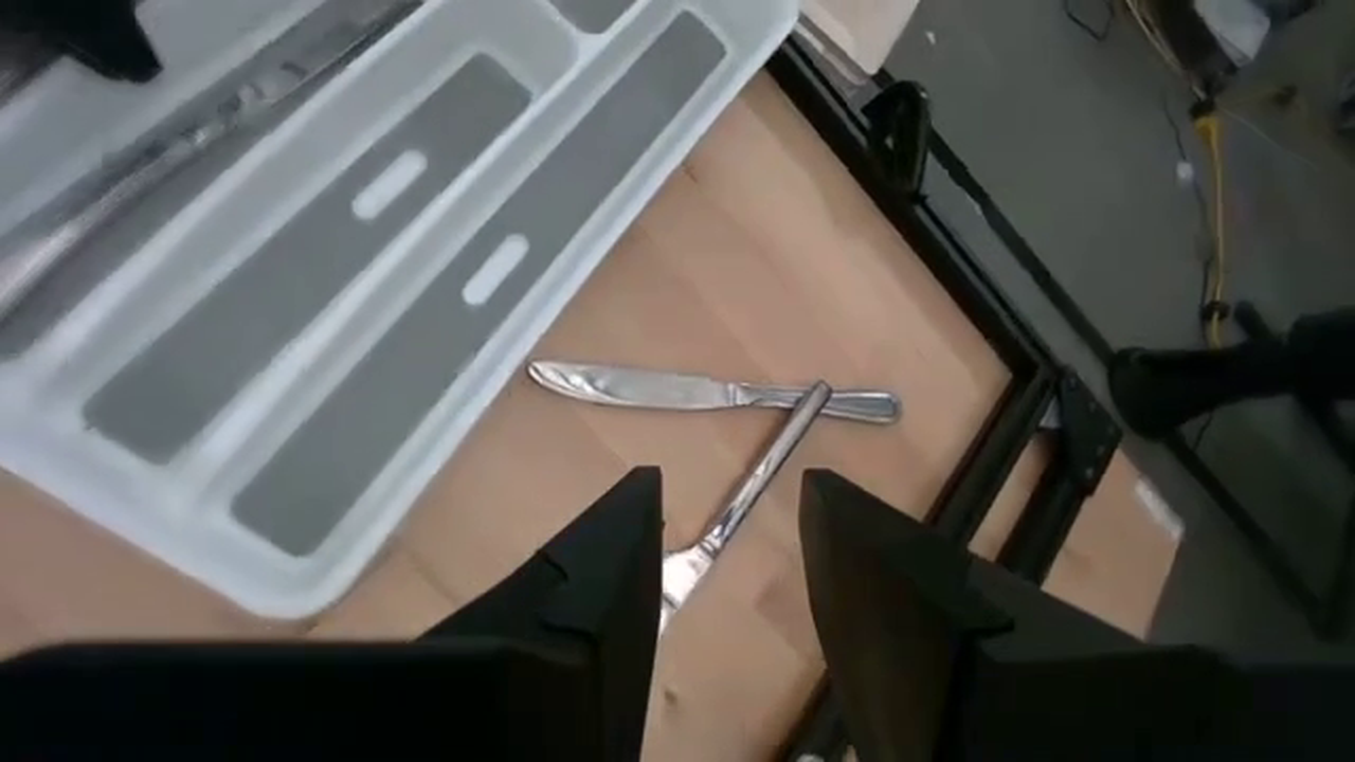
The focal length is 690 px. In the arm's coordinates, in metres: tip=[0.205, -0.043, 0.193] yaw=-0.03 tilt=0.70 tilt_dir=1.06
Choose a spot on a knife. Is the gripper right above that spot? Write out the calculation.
Knife: pixel (710, 390)
Spot straight below the gripper: (527, 535)
Offset right in the image ≈ 0.091 m
Offset up in the image ≈ 0.074 m
Image right, in the arm's axes = (cos(yaw), sin(yaw)) = (cos(-0.03), sin(-0.03)) = (1.000, -0.030)
Image up, in the arm's axes = (-sin(yaw), cos(yaw)) = (0.030, 1.000)
Move = offset right · image right + offset up · image up = 0.091 · (1.000, -0.030) + 0.074 · (0.030, 1.000) = (0.093, 0.071) m
Target = tip + move = (0.205, -0.043) + (0.093, 0.071) = (0.298, 0.028) m
Length of the move = √(0.093² + 0.071²) = 0.117 m
Lined up (within 0.02 m)? 0.117 ≥ 0.02, so no
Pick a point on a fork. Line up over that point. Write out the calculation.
Fork: pixel (746, 492)
Spot straight below the gripper: (527, 535)
Offset right in the image ≈ 0.109 m
Offset up in the image ≈ 0.023 m
Image right, in the arm's axes = (cos(yaw), sin(yaw)) = (cos(-0.03), sin(-0.03)) = (1.000, -0.030)
Image up, in the arm's axes = (-sin(yaw), cos(yaw)) = (0.030, 1.000)
Move = offset right · image right + offset up · image up = 0.109 · (1.000, -0.030) + 0.023 · (0.030, 1.000) = (0.110, 0.020) m
Target = tip + move = (0.205, -0.043) + (0.110, 0.020) = (0.315, -0.023) m
Length of the move = √(0.110² + 0.020²) = 0.112 m
Lined up before the move (within 0.02 m)? 0.112 ≥ 0.02, so no
